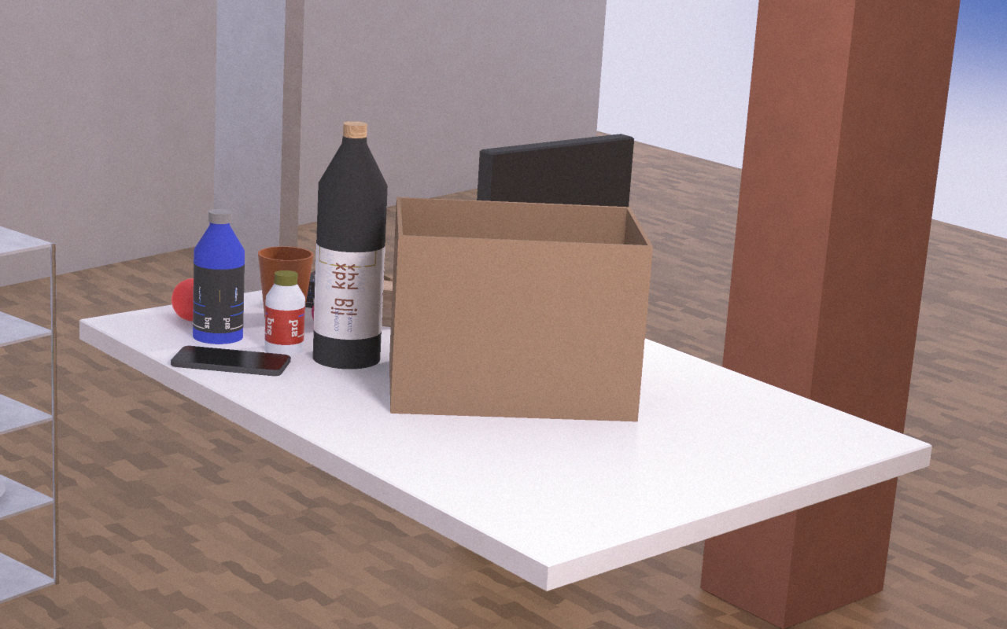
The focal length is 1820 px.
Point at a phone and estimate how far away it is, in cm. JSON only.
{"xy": [230, 361], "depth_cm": 230.6}
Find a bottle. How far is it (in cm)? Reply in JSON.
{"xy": [350, 255], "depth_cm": 228.6}
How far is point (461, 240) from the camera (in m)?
2.124
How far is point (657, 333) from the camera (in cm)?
540.3
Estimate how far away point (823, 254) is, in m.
3.333
